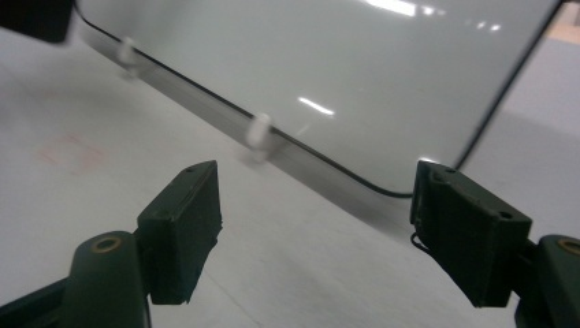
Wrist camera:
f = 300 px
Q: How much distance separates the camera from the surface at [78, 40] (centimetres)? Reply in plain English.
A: I'd estimate 33.3cm.
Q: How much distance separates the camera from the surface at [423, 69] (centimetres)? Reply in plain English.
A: I'd estimate 14.5cm.
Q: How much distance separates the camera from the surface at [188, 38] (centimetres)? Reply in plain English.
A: I'd estimate 22.7cm.
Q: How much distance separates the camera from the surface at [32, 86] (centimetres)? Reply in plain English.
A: I'd estimate 27.7cm.
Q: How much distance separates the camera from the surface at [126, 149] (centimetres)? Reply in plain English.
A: I'd estimate 22.2cm.
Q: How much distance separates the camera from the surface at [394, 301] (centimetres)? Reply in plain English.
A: I'd estimate 14.8cm.
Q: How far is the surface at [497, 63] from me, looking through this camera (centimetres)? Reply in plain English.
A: Roughly 13.0cm from the viewpoint.
